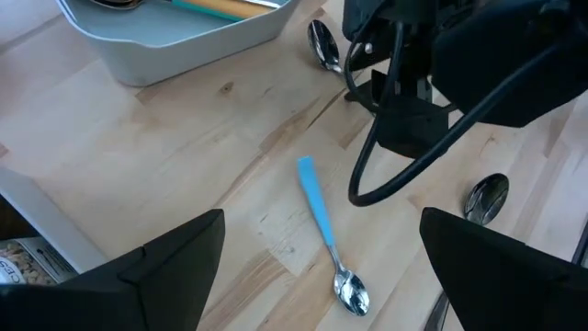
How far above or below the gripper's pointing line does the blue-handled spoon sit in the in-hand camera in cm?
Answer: down: 14.3 centimetres
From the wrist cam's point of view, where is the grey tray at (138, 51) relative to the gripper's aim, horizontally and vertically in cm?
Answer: left: 12.5 centimetres / up: 6.2 centimetres
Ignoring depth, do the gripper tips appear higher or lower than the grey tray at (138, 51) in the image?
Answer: lower
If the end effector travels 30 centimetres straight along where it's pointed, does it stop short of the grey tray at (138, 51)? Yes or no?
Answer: no
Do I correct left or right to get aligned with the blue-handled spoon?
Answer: right
